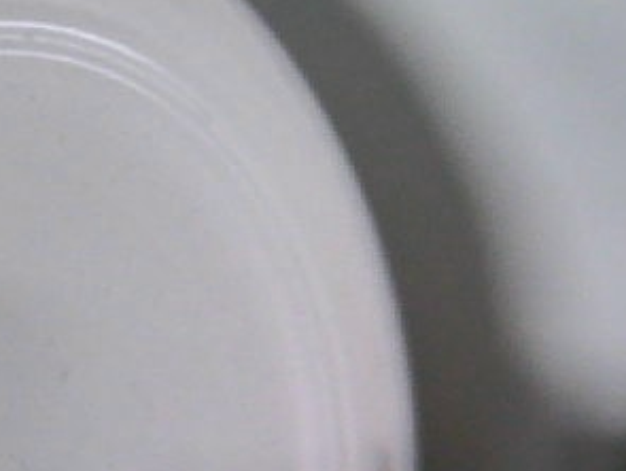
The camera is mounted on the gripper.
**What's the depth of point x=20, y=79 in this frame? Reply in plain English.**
Along the camera's viewing axis, point x=20, y=79 is 7.6in out.

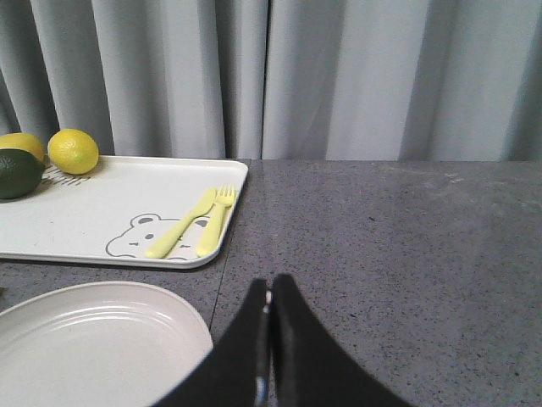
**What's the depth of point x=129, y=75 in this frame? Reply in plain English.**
Along the camera's viewing axis, point x=129, y=75 is 25.9in out.

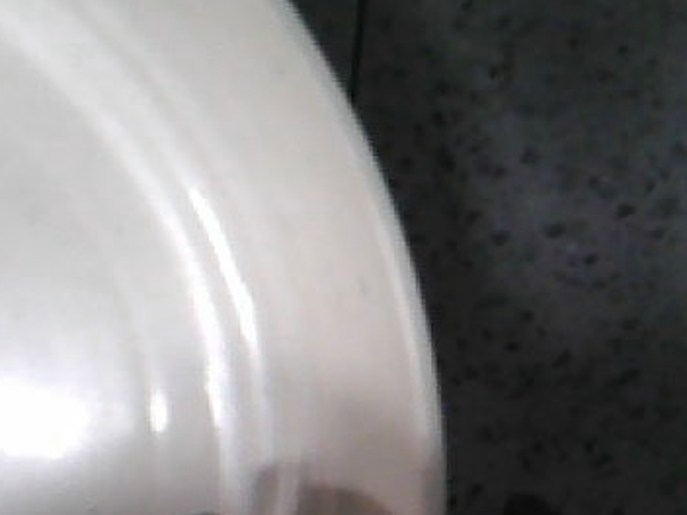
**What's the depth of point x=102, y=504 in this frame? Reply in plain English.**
Along the camera's viewing axis, point x=102, y=504 is 5.4in out.

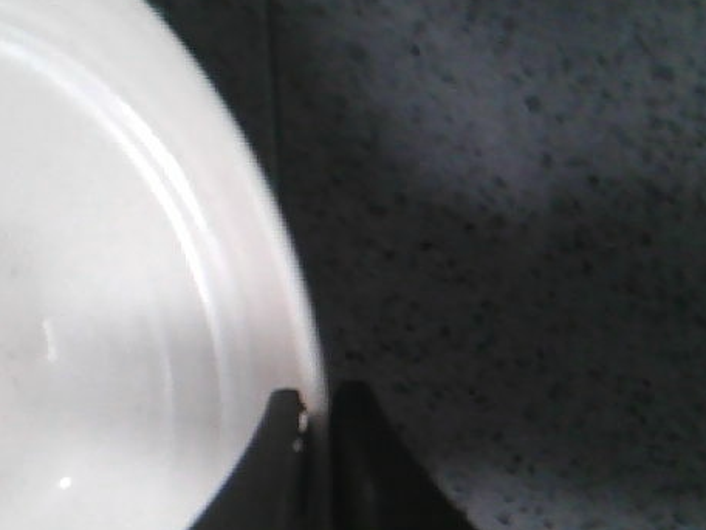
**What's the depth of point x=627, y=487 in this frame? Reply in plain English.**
Along the camera's viewing axis, point x=627, y=487 is 6.3in out.

